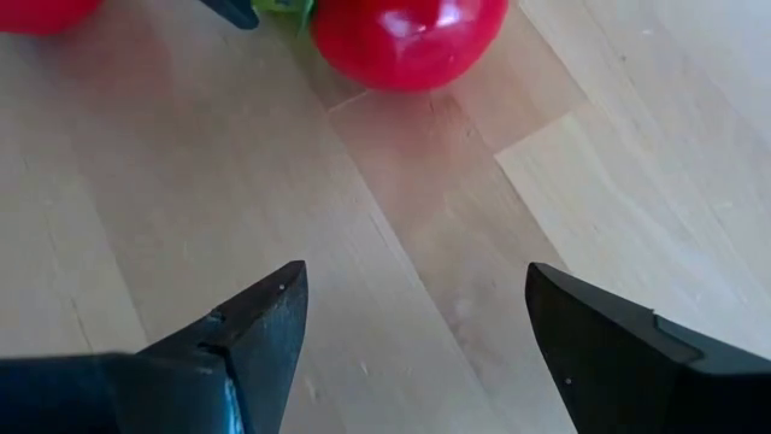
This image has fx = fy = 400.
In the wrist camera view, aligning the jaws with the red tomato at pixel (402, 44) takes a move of 1 centimeter to the left and 6 centimeters up.
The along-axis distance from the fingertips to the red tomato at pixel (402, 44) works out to 4 centimeters.
